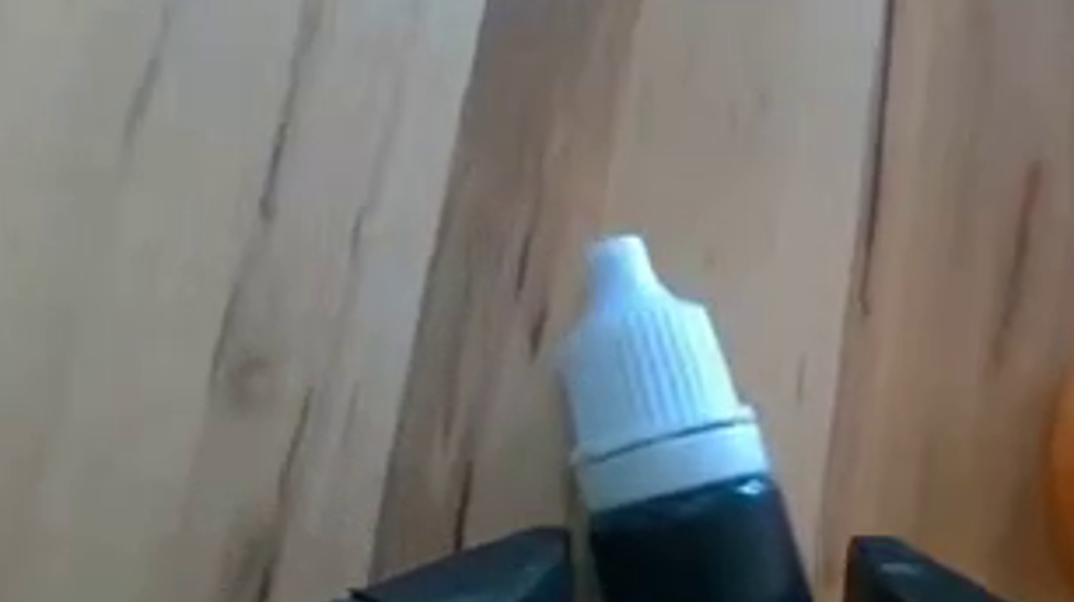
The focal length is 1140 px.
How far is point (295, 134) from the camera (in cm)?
11.1
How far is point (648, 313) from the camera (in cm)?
10.4
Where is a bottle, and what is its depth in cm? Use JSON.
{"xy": [701, 572], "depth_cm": 9.7}
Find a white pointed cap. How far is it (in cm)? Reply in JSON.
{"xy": [659, 418], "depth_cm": 10.0}
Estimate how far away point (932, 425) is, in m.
0.117
